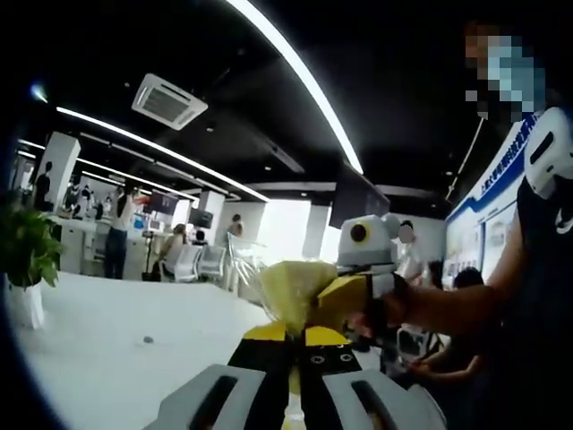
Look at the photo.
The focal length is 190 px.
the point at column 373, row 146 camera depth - 7.9 ft
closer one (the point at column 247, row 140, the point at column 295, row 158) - The point at column 247, row 140
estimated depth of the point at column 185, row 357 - 1.2 ft
